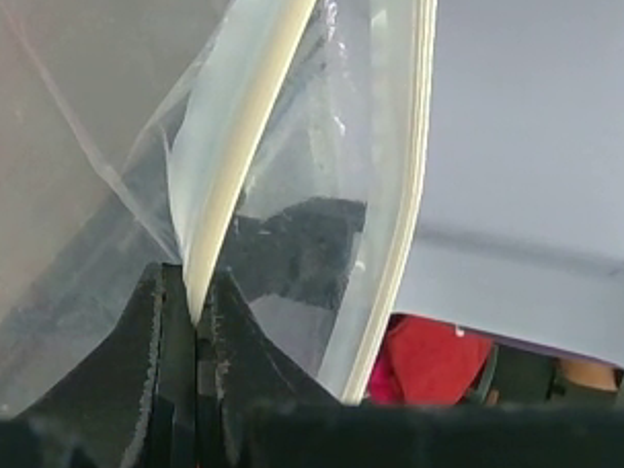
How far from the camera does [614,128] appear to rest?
737mm

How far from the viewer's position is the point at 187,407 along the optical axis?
8.8cm

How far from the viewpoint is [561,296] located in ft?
1.61

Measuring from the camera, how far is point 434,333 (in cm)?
107.8

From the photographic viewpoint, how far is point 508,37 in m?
0.72

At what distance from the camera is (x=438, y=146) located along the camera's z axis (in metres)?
0.82

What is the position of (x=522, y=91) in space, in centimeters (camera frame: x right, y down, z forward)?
(18.8, -13.0, 74.8)

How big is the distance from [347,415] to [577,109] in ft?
2.46

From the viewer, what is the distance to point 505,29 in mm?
719

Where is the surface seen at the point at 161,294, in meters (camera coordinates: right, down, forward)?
(-0.023, 0.009, 0.121)

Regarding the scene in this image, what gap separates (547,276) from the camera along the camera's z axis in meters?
0.49

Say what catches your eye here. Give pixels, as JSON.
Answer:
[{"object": "whitish zipper strip", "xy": [294, 19]}]

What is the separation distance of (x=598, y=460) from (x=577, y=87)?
0.74 m
